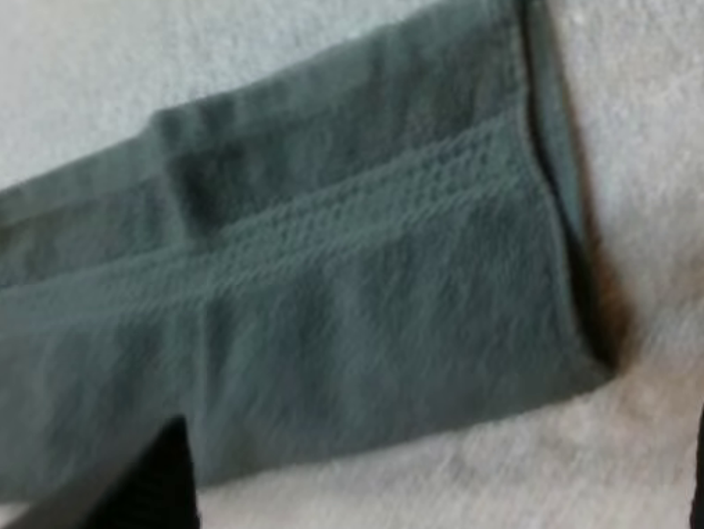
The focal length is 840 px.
camera range to the point at <24, 496>	39 centimeters.
the point at <360, 499> depth (from camera)	29 centimeters.
the point at <499, 9> distance to camera	28 centimeters.
the point at <181, 376> or the point at <542, 63> nearer camera	The point at <542, 63>.
larger camera distance the point at <643, 57> or the point at <357, 478>	The point at <357, 478>.
the point at <24, 496> distance from the point at <357, 478>	18 centimeters.
the point at <643, 57> → the point at <360, 499> length	17 centimeters.
line length the point at <542, 63> to the point at <181, 376>	19 centimeters.
